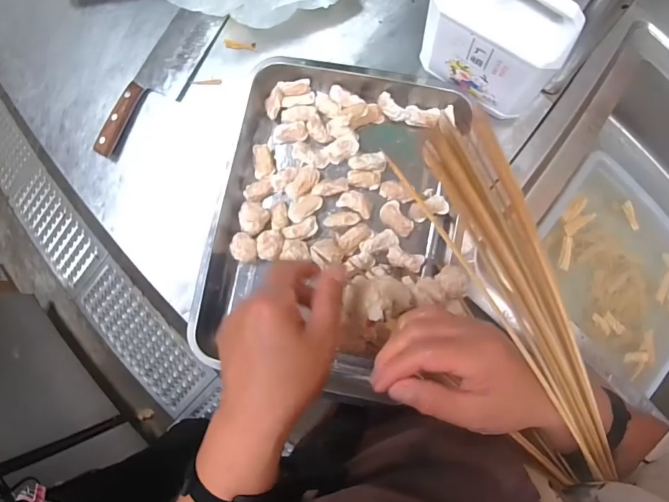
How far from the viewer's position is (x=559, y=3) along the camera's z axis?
31.7 cm

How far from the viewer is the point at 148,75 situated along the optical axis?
591mm

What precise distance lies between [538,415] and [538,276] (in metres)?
0.094

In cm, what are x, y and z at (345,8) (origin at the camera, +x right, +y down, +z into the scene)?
(1.8, -36.0, 59.0)

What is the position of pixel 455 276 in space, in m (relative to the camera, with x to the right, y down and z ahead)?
(0.127, 0.029, 0.457)

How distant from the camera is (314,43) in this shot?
57.6 cm

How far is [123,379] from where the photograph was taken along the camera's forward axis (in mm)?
1531

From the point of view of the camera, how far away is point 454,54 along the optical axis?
17.60 inches

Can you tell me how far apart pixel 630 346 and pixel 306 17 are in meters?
0.781

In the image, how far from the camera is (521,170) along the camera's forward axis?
543 millimetres

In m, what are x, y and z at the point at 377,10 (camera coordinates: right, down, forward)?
(0.064, -0.343, 0.566)

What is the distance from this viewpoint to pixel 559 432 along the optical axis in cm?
27.3

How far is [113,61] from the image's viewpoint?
0.620 meters

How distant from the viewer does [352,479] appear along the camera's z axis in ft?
1.080

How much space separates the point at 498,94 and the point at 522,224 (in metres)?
0.266
